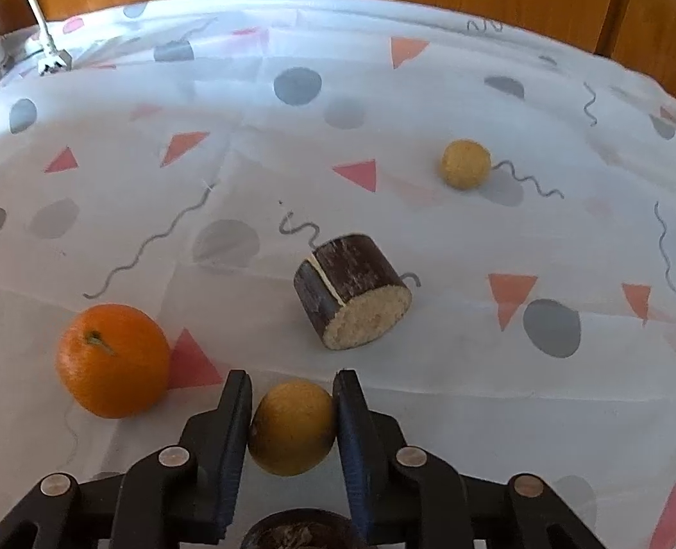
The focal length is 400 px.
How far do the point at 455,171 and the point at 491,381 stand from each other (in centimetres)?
10.6

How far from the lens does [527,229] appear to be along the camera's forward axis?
0.186 meters

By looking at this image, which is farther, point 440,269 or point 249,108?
point 249,108

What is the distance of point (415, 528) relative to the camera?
0.061 metres

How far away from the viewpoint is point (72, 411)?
11.9 cm

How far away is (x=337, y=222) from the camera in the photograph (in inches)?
7.09

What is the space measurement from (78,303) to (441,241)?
0.167 meters

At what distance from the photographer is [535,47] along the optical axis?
0.931 feet

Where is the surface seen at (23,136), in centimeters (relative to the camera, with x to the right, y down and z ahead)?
(-23.2, -10.6, 21.2)

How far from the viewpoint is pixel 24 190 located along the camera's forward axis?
0.182 m

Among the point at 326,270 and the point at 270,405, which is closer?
the point at 270,405

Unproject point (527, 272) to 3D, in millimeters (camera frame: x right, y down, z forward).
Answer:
(90, -1, 170)

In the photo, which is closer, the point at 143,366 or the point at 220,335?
the point at 143,366

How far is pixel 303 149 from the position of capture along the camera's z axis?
0.208m

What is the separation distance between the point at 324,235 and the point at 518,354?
0.325 ft

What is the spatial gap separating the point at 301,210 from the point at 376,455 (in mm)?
128

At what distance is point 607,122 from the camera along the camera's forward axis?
0.701ft

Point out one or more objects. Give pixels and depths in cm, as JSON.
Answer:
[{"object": "desk", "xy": [587, 406], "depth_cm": 13.4}, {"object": "loose orange", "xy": [111, 359], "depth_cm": 10.5}, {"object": "small yellow fruit", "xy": [292, 427], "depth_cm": 10.1}]
